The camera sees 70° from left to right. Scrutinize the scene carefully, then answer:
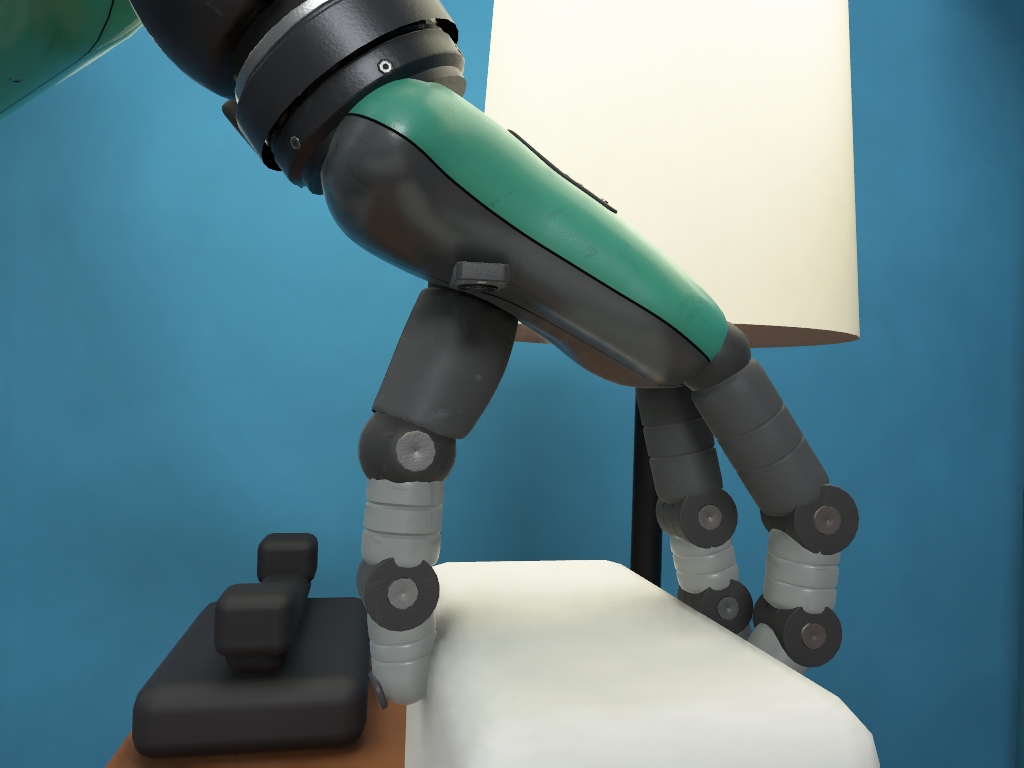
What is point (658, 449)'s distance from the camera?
0.823 ft

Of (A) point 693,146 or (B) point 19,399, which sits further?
(B) point 19,399

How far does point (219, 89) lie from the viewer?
20.1cm

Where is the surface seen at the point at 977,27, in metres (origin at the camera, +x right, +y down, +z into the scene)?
(0.891, -0.682, 1.390)

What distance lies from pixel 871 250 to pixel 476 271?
4.471 ft

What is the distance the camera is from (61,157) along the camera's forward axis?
3.641ft

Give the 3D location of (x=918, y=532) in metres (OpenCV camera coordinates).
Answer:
(0.769, 0.281, 1.375)

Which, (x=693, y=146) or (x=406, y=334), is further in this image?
(x=693, y=146)

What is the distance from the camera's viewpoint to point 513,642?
20.4 centimetres

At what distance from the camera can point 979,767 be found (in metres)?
1.40

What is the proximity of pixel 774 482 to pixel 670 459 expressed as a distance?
3.7 cm

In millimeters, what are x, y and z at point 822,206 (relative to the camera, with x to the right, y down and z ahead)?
(192, -110, 448)

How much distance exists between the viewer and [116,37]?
0.25 m

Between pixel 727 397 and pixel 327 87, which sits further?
pixel 727 397

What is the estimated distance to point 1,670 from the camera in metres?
1.10

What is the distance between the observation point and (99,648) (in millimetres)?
1124

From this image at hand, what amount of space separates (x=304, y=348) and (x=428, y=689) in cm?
101.6

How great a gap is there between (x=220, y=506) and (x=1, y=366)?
38.3 centimetres

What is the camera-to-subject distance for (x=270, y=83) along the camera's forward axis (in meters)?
0.18

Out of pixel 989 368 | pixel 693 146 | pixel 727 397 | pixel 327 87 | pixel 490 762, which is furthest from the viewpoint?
pixel 989 368

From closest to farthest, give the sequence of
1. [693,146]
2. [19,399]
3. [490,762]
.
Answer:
[490,762], [693,146], [19,399]

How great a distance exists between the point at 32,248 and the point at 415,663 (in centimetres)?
116.4

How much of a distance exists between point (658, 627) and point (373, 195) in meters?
0.15
